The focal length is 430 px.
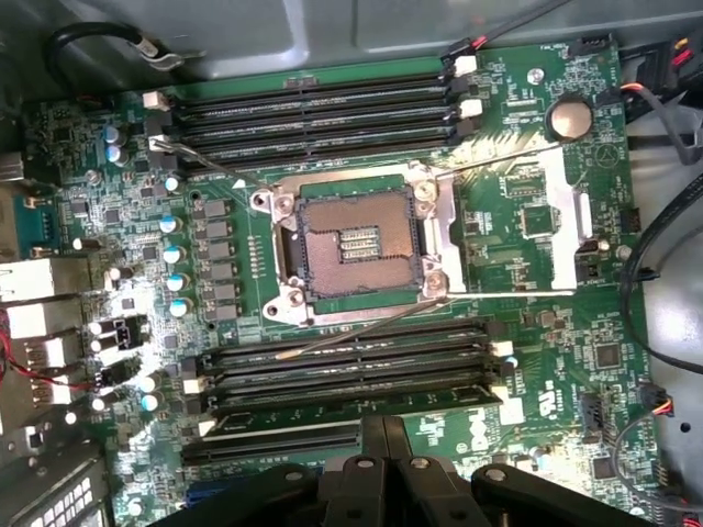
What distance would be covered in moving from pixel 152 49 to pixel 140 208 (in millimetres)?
75

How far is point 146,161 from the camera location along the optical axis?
0.217 meters

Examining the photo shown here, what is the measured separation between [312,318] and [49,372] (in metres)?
0.128

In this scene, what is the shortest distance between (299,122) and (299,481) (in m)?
0.173

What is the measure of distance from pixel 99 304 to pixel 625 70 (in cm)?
29.7

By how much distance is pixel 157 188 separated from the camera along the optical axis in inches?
8.54

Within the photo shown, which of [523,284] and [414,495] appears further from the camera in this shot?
[523,284]

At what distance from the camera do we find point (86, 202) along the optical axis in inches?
8.58

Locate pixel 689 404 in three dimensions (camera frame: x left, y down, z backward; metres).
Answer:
(-0.184, 0.074, -0.232)

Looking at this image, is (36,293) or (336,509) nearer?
(336,509)

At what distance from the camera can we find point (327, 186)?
218 millimetres

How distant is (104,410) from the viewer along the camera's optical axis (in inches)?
8.46

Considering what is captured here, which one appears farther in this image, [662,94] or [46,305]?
[662,94]

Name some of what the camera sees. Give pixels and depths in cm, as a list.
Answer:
- empty CPU socket [357, 247]: 21.8 cm

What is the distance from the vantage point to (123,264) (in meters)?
0.219

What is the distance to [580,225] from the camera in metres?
0.166

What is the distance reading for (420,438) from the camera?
222 millimetres

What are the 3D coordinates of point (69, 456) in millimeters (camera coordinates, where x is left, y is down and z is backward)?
(137, 91, -208)
